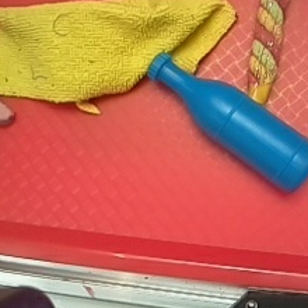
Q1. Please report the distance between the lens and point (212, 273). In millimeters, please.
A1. 273

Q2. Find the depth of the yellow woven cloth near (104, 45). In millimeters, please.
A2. 281

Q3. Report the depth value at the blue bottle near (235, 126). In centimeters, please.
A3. 26.1

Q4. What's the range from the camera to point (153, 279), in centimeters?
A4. 28.9

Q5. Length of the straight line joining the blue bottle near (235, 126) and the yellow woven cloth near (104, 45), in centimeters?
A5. 9.2

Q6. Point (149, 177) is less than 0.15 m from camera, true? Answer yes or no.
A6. no

